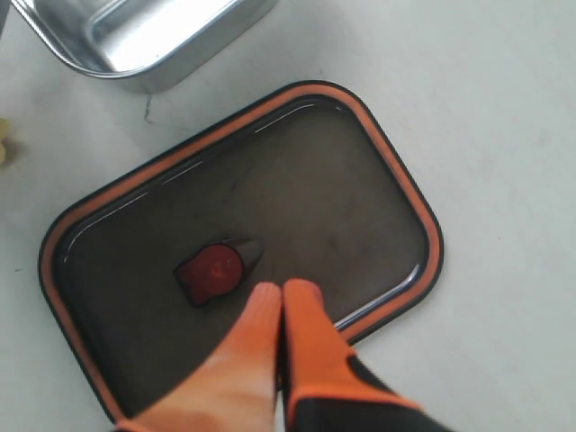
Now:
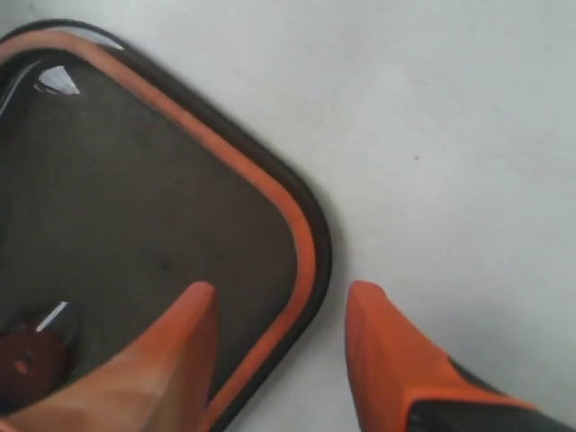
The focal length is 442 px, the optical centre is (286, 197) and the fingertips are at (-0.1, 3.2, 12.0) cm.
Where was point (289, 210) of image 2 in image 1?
[433, 235]
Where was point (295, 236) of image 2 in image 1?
[431, 250]
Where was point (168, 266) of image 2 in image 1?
[334, 245]
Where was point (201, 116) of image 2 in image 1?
[403, 168]
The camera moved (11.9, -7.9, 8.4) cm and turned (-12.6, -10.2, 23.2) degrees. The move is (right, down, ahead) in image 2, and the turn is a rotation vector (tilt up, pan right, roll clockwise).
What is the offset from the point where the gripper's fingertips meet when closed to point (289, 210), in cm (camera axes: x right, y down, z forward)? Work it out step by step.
Same point in image 1: (433, 235)
Lens distortion: small
With the camera's turn undone = (433, 235) rotated by (12.6, 10.2, -23.2) degrees = (512, 54)
Disparity in x = 512 − 289 = 223 px
Pixels from centre = 512 − 286 = 226 px
Depth = (focal length × move right − pixels from centre × move ahead) / disparity = (442 × 11.9 − 226 × 8.4) / 223 = (5259.8 − 1898.4) / 223 = 3361.4 / 223 = 15.1 cm
Right of the camera = (x − centre x) × depth / focal length = (289 − 286) × 15.1 / 442 = 0.1 cm
Down from the camera = (y − centre y) × depth / focal length = (210 − 197) × 15.1 / 442 = 0.4 cm
From the fingertips = (right, down, depth) − fingertips = (0.1, 0.4, 15.1) − (-0.1, 3.2, 12.0) = (0.2, -2.8, 3.1) cm
Between the fingers? no
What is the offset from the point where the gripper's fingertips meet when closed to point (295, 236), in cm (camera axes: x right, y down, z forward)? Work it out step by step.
Same point in image 1: (431, 250)
Lens distortion: small
With the camera's turn undone = (431, 250) rotated by (12.6, 10.2, -23.2) degrees = (515, 71)
Disparity in x = 515 − 295 = 220 px
Pixels from centre = 515 − 286 = 229 px
Depth = (focal length × move right − pixels from centre × move ahead) / disparity = (442 × 11.9 − 229 × 8.4) / 220 = (5259.8 − 1923.6) / 220 = 3336.2 / 220 = 15.2 cm
Right of the camera = (x − centre x) × depth / focal length = (295 − 286) × 15.2 / 442 = 0.3 cm
Down from the camera = (y − centre y) × depth / focal length = (236 − 197) × 15.2 / 442 = 1.3 cm
From the fingertips = (right, down, depth) − fingertips = (0.3, 1.3, 15.2) − (-0.1, 3.2, 12.0) = (0.4, -1.9, 3.2) cm
Between the fingers? no
